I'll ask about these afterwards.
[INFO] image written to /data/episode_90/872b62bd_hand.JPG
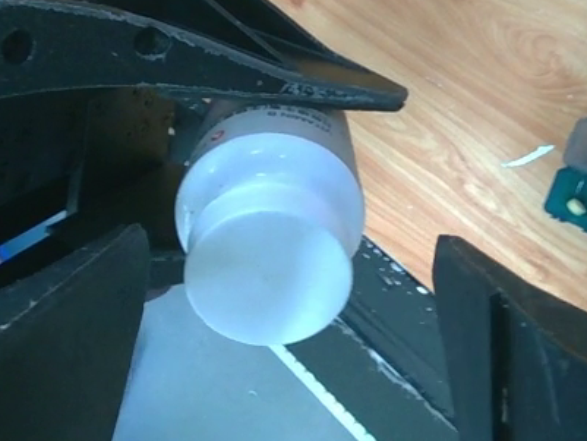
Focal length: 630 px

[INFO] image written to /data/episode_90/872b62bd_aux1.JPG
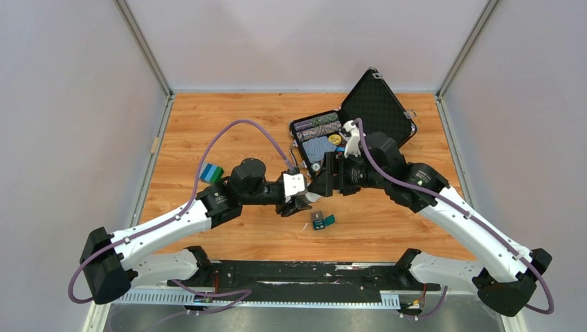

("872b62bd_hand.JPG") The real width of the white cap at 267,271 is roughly 0.038 m.
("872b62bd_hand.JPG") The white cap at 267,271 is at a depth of 0.142 m.
